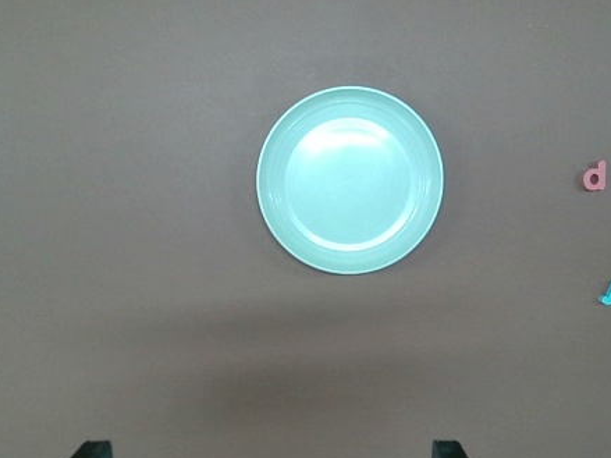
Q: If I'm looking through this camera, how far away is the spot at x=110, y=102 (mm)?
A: ~585 millimeters
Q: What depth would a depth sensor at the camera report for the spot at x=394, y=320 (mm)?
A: ~610 millimeters
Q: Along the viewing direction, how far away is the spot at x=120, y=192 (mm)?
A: ~592 millimeters
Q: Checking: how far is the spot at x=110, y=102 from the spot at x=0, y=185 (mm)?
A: ~153 millimeters
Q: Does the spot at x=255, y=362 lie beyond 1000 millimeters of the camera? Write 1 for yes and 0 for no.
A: 0
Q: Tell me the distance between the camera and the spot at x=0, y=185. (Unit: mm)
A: ~589 millimeters
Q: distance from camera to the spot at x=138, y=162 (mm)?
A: ~590 millimeters
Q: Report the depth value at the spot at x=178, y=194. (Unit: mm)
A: ~594 millimeters
